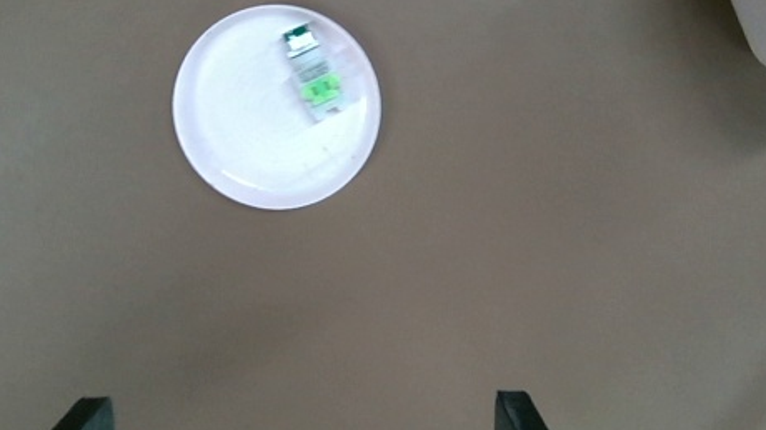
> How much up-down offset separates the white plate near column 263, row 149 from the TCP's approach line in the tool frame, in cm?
It's 3.7 cm up.
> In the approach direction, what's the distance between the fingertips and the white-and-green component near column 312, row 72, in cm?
41.0 cm ahead.
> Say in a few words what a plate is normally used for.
Serving or holding food.
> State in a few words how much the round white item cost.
Can't tell from the photo.
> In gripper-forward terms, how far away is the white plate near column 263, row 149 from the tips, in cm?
Approx. 44.3 cm.
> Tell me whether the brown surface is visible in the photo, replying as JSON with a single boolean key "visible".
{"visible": true}
